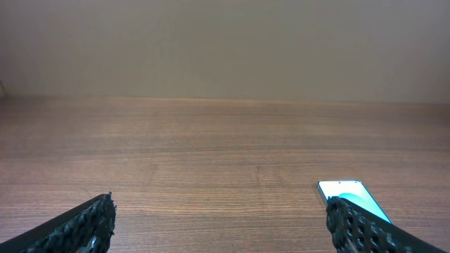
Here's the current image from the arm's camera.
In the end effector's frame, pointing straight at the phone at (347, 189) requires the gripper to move down.
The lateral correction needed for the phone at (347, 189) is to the right.
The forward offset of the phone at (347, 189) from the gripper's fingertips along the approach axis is 191 millimeters.
